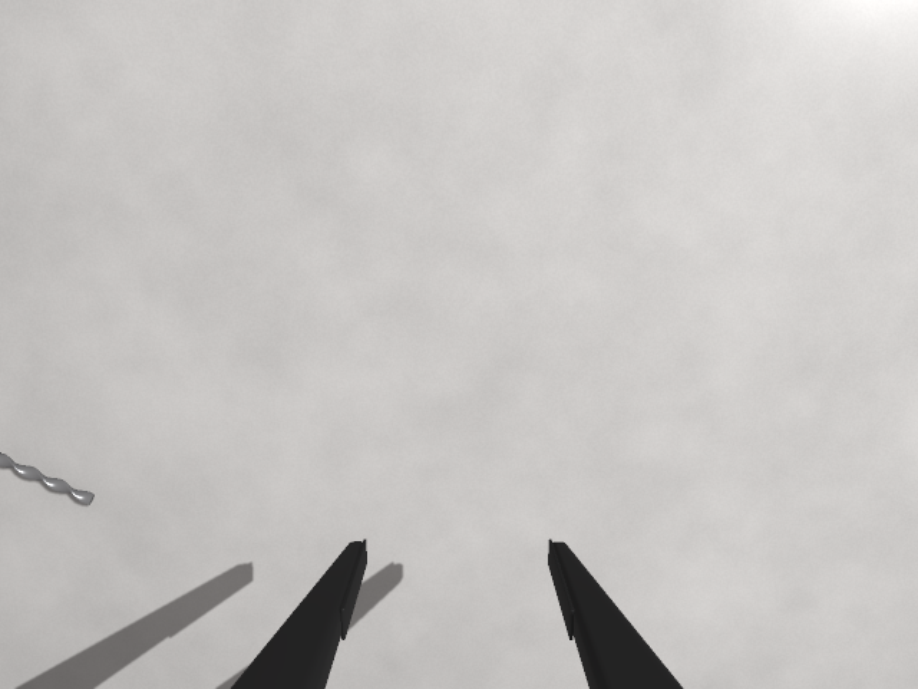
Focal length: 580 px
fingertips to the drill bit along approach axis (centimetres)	5.1
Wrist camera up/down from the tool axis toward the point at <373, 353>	up
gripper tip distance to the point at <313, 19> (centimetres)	16.9
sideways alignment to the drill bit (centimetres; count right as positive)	-14.8
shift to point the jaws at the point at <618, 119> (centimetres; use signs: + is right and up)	[5.3, 12.5]
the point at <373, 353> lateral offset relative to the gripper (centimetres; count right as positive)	-3.0
